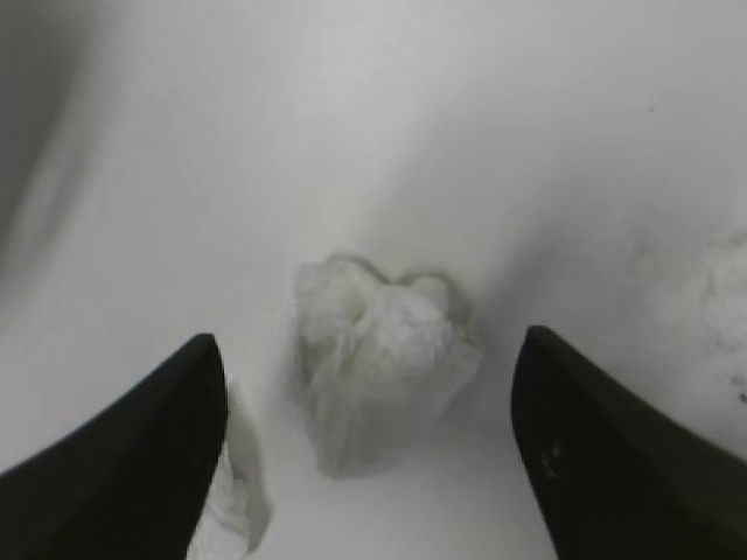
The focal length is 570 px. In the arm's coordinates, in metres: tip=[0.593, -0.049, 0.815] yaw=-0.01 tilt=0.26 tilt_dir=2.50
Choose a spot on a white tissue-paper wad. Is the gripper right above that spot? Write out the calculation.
White tissue-paper wad: at (385, 356)
Spot straight below the gripper: (390, 330)
Error right in the picture: about -0.001 m
Error up in the picture: about -0.008 m
Picture right, in the arm's axes = (cos(yaw), sin(yaw)) = (cos(-0.01), sin(-0.01)) = (1.000, -0.010)
Picture up, in the arm's axes = (-sin(yaw), cos(yaw)) = (0.010, 1.000)
Move = error right * picture right + error up * picture up = -0.001 * (1.000, -0.010) + (-0.008) * (0.010, 1.000) = (-0.001, -0.008) m
New position = tip + move = (0.593, -0.049) + (-0.001, -0.008) = (0.592, -0.057) m
Length of the move = sqrt((-0.001)^2 + (-0.008)^2) = 0.008 m
Lined up (within 0.02 m)? 0.008 < 0.02, so yes
